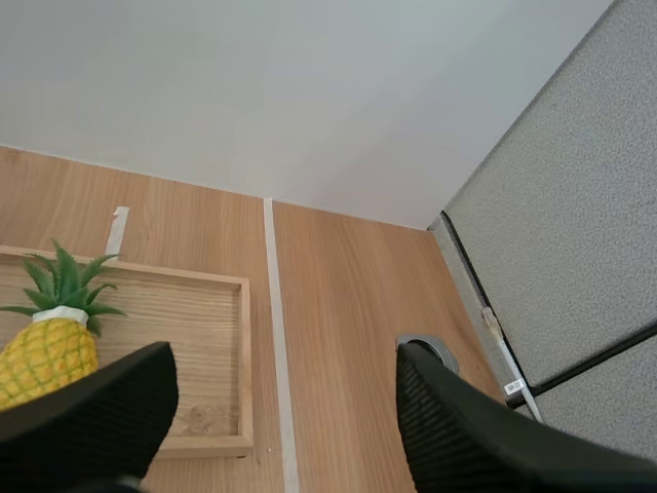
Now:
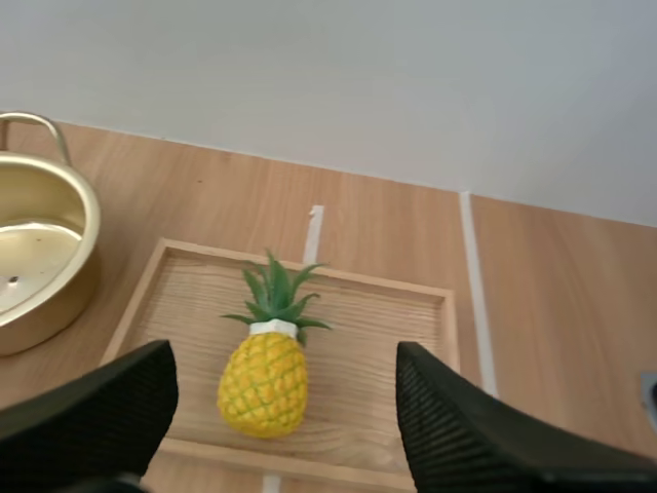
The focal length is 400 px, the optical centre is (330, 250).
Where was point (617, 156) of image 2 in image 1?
[380, 172]
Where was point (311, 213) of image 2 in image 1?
[115, 213]
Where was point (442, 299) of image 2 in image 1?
[239, 286]
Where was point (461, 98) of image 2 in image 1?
[254, 114]
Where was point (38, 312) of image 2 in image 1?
out of view
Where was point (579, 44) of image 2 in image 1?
[338, 81]
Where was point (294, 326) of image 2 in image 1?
[82, 312]
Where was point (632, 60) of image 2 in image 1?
[376, 98]
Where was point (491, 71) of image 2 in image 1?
[275, 94]
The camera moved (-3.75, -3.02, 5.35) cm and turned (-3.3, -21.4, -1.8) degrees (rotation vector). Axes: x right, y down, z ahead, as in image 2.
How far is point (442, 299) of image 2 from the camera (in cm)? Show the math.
Same point in image 1: (239, 286)
Lens distortion: small
Without the rotation = (239, 286) rotated by (3.3, 21.4, 1.8) degrees = (390, 262)
Parallax in x = 390 - 442 = -52 px
Pixels from centre = 390 - 330 = 60 px
Depth = (focal length · move right - pixels from centre · move ahead) / parallax = (400 · (-3.75) - 60 · 5.35) / (-52) = (-1500 - 321) / (-52) = -1821 / (-52) = 35.0 cm
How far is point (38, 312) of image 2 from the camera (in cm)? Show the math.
Same point in image 1: out of view, so can't triangulate
Estimated depth ≈ 26.0 cm
